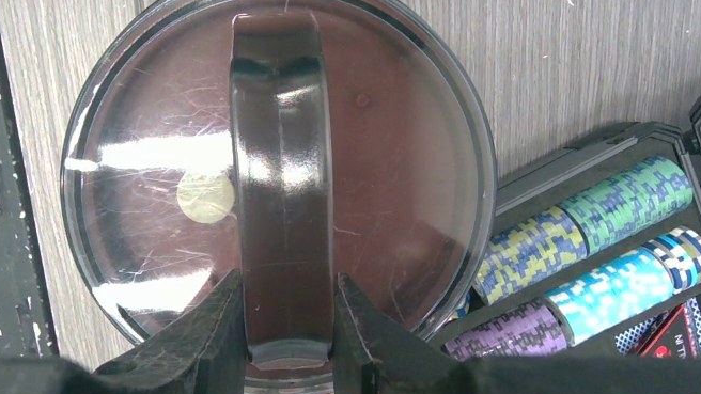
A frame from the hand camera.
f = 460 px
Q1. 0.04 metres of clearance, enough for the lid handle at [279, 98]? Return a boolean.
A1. True

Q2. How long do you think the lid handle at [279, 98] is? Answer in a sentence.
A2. Lengthwise, the lid handle at [279, 98] comes in at around 0.101 metres.

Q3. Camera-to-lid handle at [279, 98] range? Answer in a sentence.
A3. The image puts the lid handle at [279, 98] at a depth of 0.110 metres.

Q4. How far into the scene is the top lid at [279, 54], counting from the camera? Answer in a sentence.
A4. The range from the camera to the top lid at [279, 54] is 0.116 metres.

